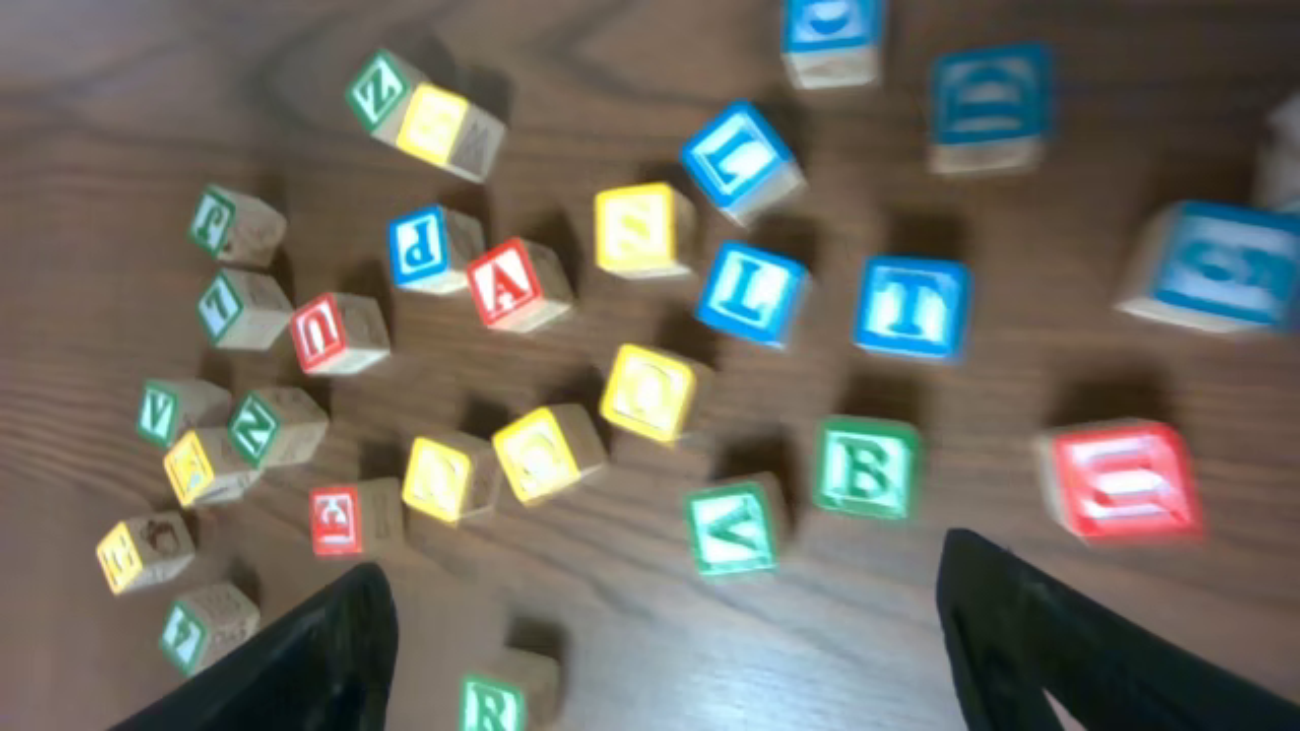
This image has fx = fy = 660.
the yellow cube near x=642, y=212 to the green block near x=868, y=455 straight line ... 119 mm
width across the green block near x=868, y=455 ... 30 mm
